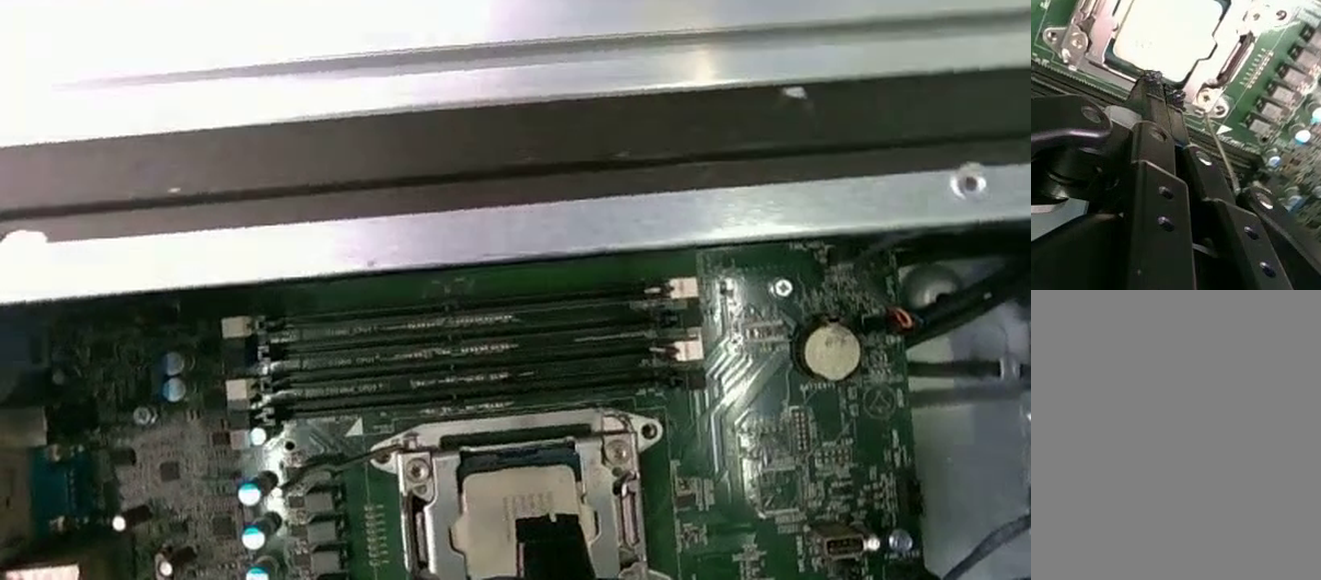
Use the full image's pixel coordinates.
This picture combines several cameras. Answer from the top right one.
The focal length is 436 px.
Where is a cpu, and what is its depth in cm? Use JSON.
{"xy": [1171, 26], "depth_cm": 19.9}
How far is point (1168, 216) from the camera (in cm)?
8.5
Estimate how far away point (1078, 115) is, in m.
0.109
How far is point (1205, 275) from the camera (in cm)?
8.5
